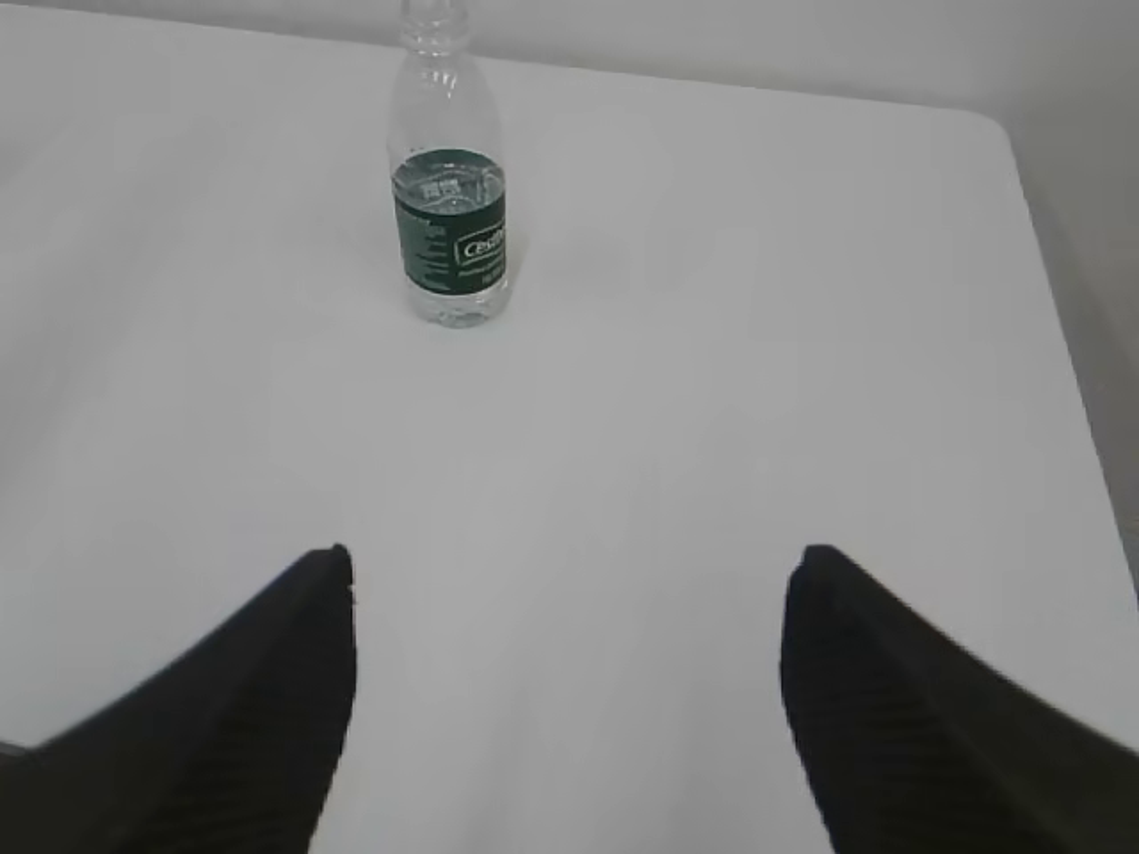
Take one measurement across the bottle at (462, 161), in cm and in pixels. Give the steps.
True size ≈ 5.5 cm
Opposite edges: (391, 166), (501, 159)
Apparent size = √((501 − 391)² + (166 − 159)²) = 110 px
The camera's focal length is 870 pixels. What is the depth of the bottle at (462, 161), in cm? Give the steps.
Depth = focal length × true size / apparent size = 870 × 5.5 / 110 = 43.5 cm
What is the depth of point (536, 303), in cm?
52.5
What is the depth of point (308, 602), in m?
0.099
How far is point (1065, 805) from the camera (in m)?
0.063
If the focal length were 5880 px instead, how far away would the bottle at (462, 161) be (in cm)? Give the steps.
Depth = focal length × true size / apparent size = 5880 × 5.5 / 110 = 294.0 cm
